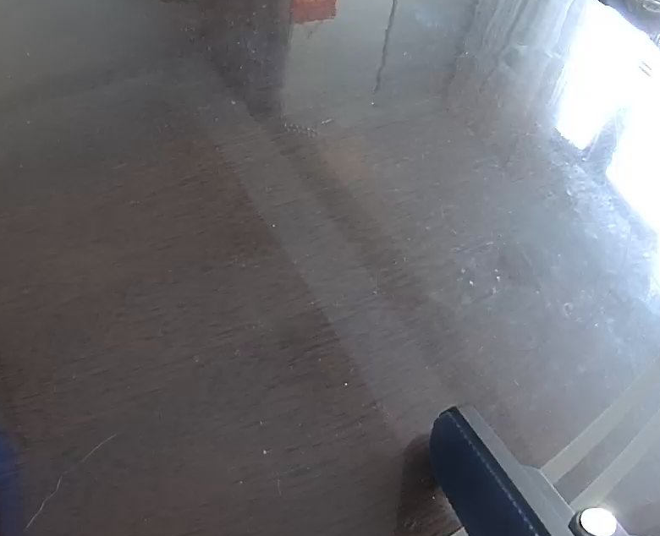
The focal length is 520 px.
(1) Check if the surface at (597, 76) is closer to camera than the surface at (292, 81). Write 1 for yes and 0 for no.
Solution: 0
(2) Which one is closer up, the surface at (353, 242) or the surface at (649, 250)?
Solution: The surface at (353, 242)
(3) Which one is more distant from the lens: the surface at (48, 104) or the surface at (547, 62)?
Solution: The surface at (547, 62)
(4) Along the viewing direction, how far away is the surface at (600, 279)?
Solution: 0.169 meters
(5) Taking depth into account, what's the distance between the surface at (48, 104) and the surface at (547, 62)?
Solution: 0.256 meters
